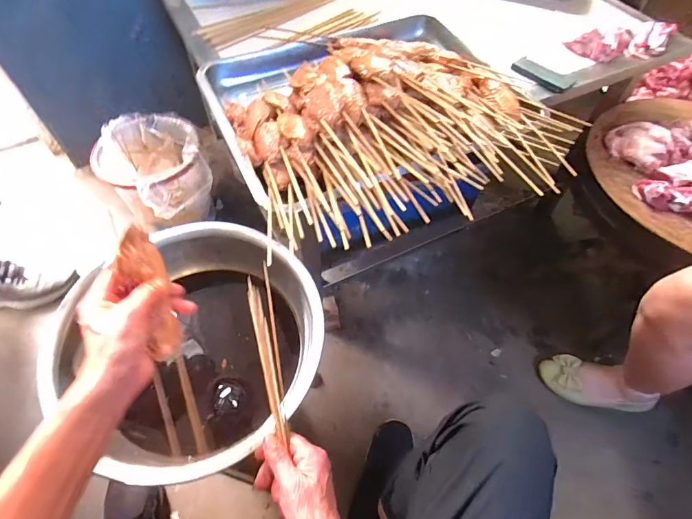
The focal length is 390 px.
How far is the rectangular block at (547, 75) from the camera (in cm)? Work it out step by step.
Opposite edges: (511, 64), (572, 87)
Physical size ≈ 10.7 cm
Size in the image = √((572 - 511)² + (87 - 64)²) = 65 px
Distance from the camera = focal length × physical size / size in the image = 390 × 10.7 / 65 = 64.2 cm
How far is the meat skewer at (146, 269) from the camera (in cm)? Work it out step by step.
Opposite edges: (128, 226), (199, 454)
Physical size ≈ 25.2 cm
Size in the image = √((199 - 128)² + (454 - 226)²) = 239 px
Distance from the camera = focal length × physical size / size in the image = 390 × 25.2 / 239 = 41.1 cm
